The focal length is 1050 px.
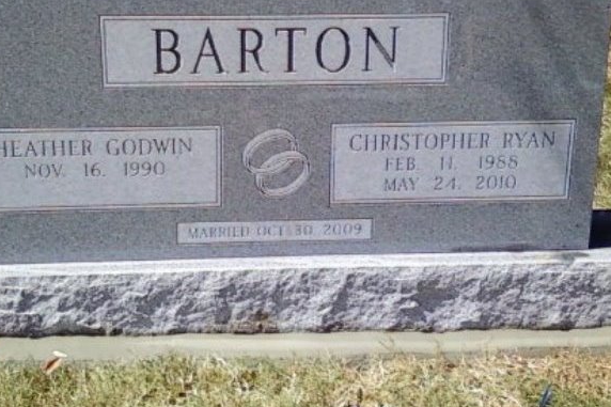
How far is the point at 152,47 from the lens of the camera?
3588 mm

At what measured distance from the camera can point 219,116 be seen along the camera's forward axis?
3701 mm

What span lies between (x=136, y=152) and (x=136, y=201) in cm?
18

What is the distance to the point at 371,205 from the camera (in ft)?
12.7

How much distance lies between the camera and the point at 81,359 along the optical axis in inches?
143

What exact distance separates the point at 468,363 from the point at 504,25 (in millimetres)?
1201

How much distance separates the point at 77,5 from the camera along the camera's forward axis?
3.51 m

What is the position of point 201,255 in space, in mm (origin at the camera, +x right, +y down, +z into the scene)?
(-382, 192, 3827)

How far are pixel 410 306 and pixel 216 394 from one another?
2.76 feet

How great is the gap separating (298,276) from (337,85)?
0.70m

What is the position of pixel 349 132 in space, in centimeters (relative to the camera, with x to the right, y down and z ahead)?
(16, -25, 378)

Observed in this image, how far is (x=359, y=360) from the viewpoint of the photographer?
3.71 meters

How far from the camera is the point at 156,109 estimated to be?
3.67 m

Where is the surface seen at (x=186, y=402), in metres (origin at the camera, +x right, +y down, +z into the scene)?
(-0.39, 0.65, 3.41)

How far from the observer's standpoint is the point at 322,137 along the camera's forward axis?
377cm

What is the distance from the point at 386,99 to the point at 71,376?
57.7 inches

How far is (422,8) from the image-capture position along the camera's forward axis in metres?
3.68

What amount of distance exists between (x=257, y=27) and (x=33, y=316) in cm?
131
